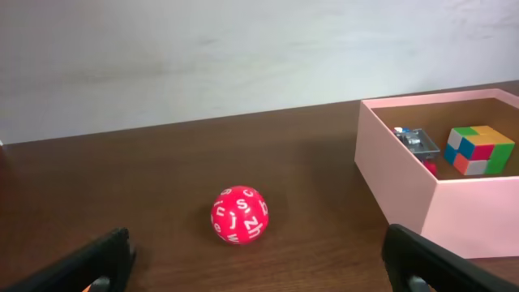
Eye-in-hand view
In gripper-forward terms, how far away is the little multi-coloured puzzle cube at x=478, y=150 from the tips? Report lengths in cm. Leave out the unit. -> 23.5
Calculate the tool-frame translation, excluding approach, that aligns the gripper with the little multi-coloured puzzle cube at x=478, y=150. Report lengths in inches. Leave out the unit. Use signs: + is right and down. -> 11.3, 3.2
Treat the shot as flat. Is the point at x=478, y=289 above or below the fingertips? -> below
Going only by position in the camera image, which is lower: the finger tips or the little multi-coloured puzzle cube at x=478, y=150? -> the finger tips
